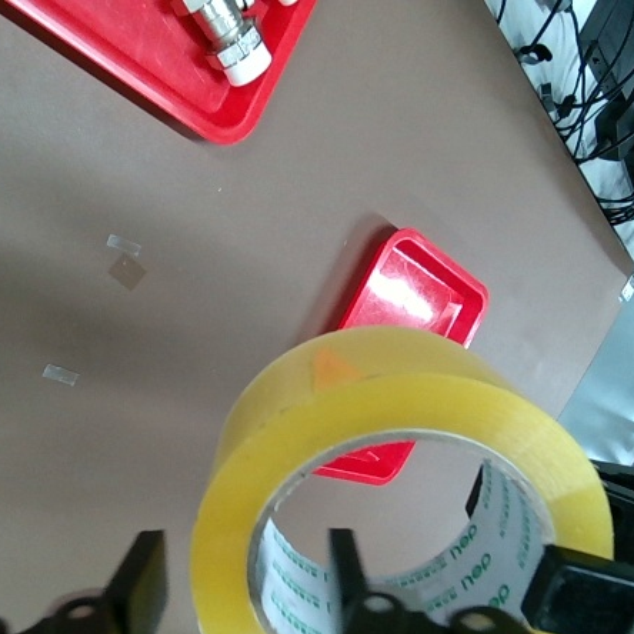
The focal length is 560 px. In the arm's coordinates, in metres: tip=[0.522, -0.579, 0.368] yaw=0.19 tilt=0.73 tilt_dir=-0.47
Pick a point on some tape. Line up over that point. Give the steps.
Tape: pixel (250, 471)
Where the gripper would land: (224, 529)
Gap right in the picture ≈ 0.010 m
Gap up in the picture ≈ 0.019 m
Picture right, in the arm's axes = (cos(yaw), sin(yaw)) = (cos(0.19), sin(0.19)) = (0.982, 0.189)
Picture up, in the arm's axes = (-sin(yaw), cos(yaw)) = (-0.189, 0.982)
Move = gap right × picture right + gap up × picture up = 0.010 × (0.982, 0.189) + 0.019 × (-0.189, 0.982) = (0.006, 0.021) m
New position = tip + move = (0.522, -0.579) + (0.006, 0.021) = (0.528, -0.558) m
Length of the move = √(0.006² + 0.021²) = 0.022 m
Lined up already (within 0.02 m)? 0.022 ≥ 0.02, so no
